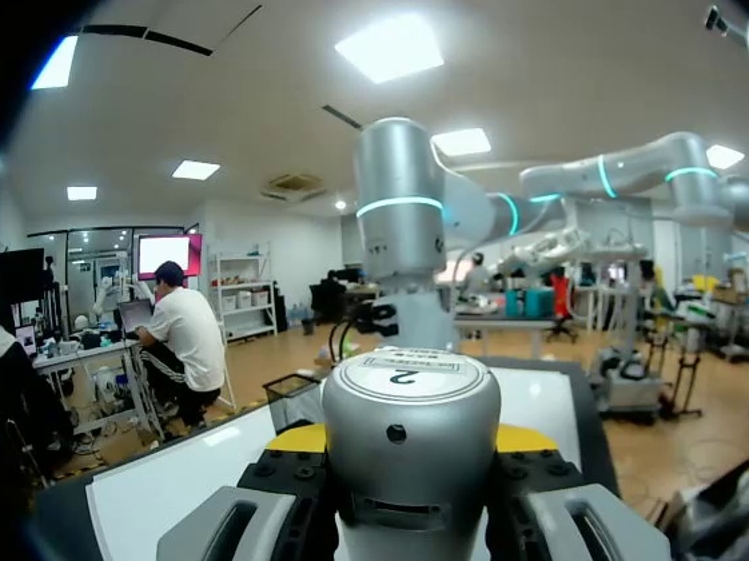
Of the grey cylinder near (x=399, y=172) and the grey cylindrical metal probe near (x=393, y=513), the more remote from the camera is the grey cylinder.
The width of the grey cylinder near (x=399, y=172) is 9.4 cm.
The 3D distance between the grey cylinder near (x=399, y=172) and the grey cylindrical metal probe near (x=393, y=513) comes to 29.0 cm.
